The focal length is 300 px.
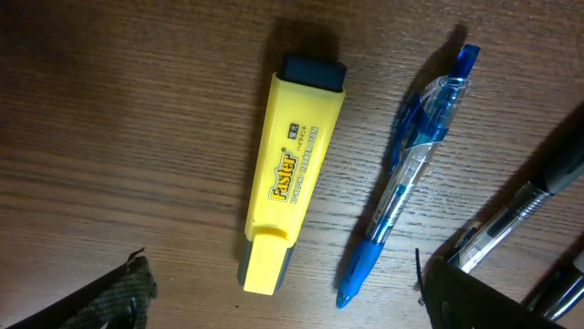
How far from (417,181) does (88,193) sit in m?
0.15

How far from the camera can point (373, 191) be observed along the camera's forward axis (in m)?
0.14

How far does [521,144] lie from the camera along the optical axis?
0.12 m

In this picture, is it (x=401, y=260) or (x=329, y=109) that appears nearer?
(x=329, y=109)

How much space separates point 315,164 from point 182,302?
0.13m

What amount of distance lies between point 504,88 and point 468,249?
0.265 ft

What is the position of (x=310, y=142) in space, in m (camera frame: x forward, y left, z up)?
(0.109, -0.008, 0.008)

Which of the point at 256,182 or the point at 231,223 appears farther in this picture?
the point at 231,223

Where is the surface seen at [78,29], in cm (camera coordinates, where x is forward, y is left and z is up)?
(10.4, 7.4, 4.7)

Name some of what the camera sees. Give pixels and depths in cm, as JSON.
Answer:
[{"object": "blue pen", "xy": [401, 183], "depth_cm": 12.4}, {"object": "highlighter", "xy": [292, 169], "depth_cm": 11.6}]

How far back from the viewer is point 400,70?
109 millimetres

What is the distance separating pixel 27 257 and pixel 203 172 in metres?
0.12

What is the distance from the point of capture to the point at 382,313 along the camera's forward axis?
185mm

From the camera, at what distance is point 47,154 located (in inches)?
5.11

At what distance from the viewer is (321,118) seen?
105 mm

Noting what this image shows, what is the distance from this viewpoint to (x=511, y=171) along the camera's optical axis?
131mm

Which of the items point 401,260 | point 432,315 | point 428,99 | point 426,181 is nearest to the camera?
point 432,315

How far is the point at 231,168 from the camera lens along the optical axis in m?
0.13
